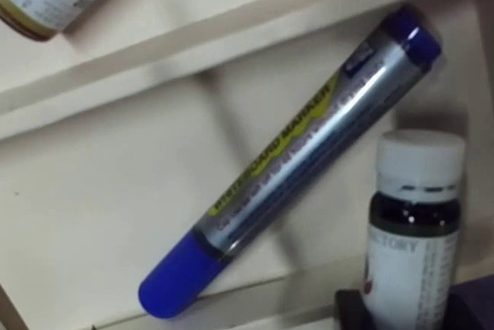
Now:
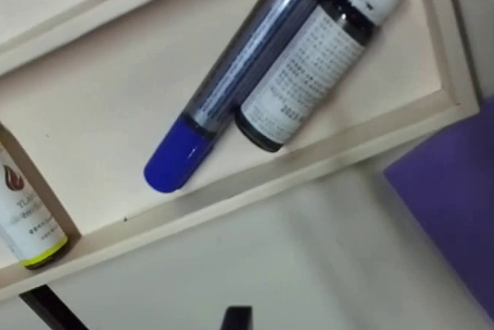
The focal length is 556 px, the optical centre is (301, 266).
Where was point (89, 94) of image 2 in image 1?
[61, 182]
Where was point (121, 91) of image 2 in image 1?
[102, 182]
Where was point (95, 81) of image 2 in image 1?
[70, 167]
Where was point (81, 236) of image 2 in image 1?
out of view
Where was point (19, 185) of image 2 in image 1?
out of view
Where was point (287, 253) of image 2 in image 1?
out of view
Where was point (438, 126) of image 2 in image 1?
out of view
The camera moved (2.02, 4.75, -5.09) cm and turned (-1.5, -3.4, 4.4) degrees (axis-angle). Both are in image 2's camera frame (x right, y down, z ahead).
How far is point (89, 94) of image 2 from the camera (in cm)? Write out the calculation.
Match in image 1: (61, 182)
Lens distortion: small
Without the rotation = (61, 182) rotated by (1.5, 3.4, -4.4) degrees = (92, 186)
Shift in y = 186 − 94 = 92 px
Pixels from centre = 186 − 266 = -80 px
Depth = (focal length × move down − pixels from centre × move ahead) ÷ shift = (556 × 4.75 − (-80) × (-5.09)) ÷ 92 = (2641 − 407.2) ÷ 92 = 2233.8 ÷ 92 = 24.3 cm
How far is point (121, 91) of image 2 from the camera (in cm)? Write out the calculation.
Match in image 1: (102, 182)
Lens distortion: small
Without the rotation = (102, 182) rotated by (1.5, 3.4, -4.4) degrees = (131, 183)
Shift in y = 183 − 91 = 92 px
Pixels from centre = 183 − 266 = -83 px
Depth = (focal length × move down − pixels from centre × move ahead) ÷ shift = (556 × 4.75 − (-83) × (-5.09)) ÷ 92 = (2641 − 422.47) ÷ 92 = 2218.53 ÷ 92 = 24.1 cm
